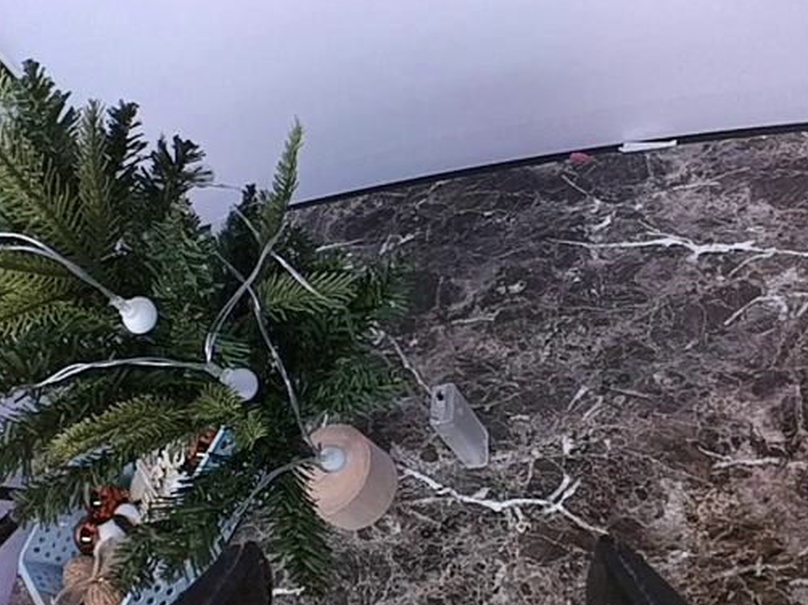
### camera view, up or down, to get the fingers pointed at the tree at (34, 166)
up

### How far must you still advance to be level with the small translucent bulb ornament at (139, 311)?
12.4 cm

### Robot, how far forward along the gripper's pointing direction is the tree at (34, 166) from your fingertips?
11.8 cm

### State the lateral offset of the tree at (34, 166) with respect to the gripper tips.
left by 15.6 cm

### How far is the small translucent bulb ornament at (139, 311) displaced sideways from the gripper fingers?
left by 12.1 cm

